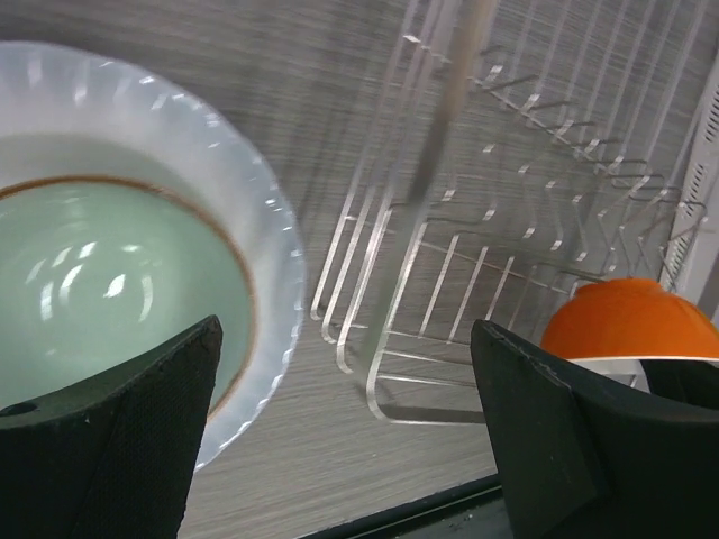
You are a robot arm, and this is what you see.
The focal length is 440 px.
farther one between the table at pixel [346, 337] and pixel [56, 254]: The table at pixel [346, 337].
